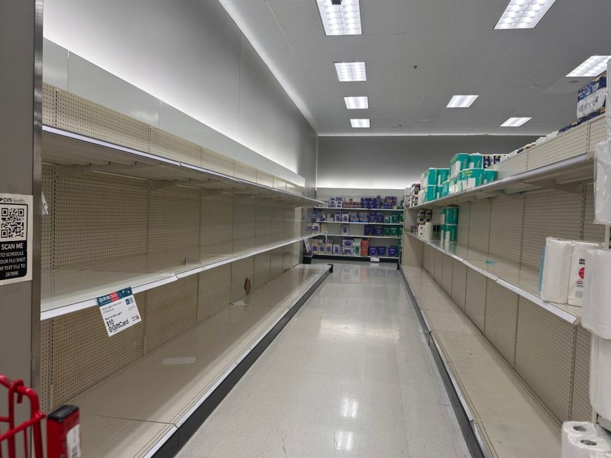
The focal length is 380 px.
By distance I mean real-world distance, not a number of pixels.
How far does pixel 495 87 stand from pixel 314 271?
4714 millimetres

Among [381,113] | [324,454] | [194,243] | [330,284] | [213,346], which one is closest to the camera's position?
[324,454]

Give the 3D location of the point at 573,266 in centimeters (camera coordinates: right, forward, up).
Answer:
(103, 145, -15)

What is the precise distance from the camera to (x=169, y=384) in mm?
2244

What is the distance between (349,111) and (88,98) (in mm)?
7087

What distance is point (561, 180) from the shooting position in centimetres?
210

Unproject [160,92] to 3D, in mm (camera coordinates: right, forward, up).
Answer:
(-1225, 3184, 1154)

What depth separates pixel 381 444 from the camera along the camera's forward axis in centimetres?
205

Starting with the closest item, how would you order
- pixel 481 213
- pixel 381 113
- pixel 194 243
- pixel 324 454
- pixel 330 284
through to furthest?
pixel 324 454 < pixel 194 243 < pixel 481 213 < pixel 330 284 < pixel 381 113

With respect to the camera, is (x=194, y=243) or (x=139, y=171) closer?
(x=139, y=171)

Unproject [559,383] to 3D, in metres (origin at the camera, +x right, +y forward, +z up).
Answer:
(1.41, 2.09, -0.86)

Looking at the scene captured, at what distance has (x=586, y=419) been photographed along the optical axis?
182cm

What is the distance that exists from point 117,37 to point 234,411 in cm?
265

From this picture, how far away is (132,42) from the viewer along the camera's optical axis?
280 centimetres

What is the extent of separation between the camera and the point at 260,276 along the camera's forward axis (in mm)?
5516

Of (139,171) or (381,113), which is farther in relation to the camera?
(381,113)

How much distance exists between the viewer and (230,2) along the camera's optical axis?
14.4ft

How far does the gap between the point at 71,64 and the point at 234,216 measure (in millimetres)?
2579

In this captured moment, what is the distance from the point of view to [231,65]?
187 inches

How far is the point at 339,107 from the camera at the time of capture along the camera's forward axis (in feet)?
27.5

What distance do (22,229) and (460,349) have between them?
10.0ft

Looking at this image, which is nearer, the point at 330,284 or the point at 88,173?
the point at 88,173

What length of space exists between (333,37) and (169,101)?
9.29ft
